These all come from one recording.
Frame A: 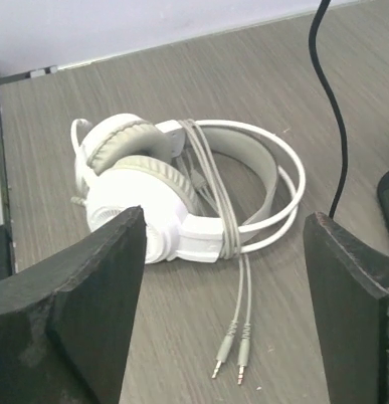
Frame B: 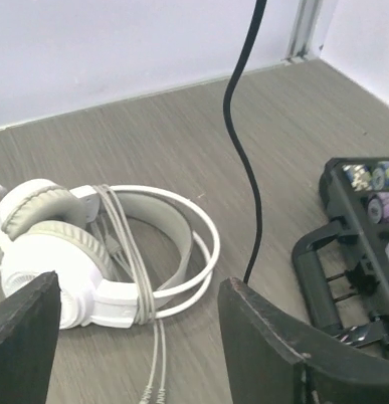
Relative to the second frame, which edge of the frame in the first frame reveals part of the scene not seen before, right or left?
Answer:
left
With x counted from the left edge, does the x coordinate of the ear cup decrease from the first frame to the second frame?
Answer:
yes
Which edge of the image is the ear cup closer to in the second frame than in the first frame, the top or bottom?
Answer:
bottom
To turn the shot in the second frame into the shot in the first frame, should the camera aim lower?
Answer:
yes
